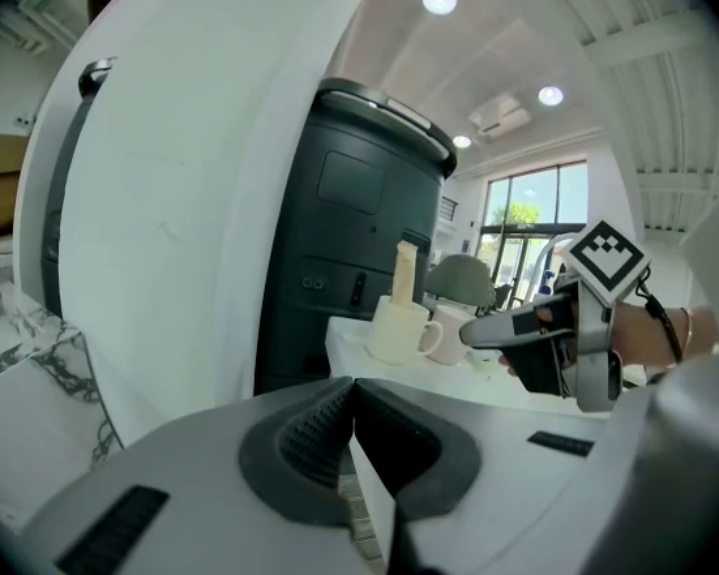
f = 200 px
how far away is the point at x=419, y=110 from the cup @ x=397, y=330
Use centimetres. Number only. 641.0
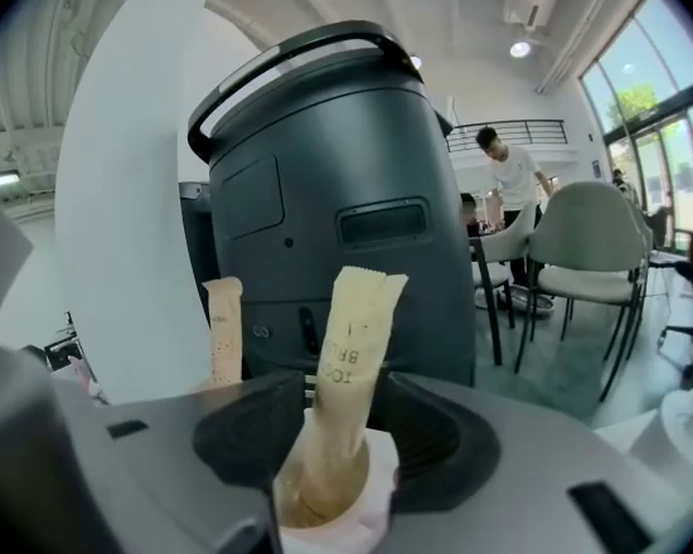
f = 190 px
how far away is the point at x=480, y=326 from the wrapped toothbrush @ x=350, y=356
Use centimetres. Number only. 143.9
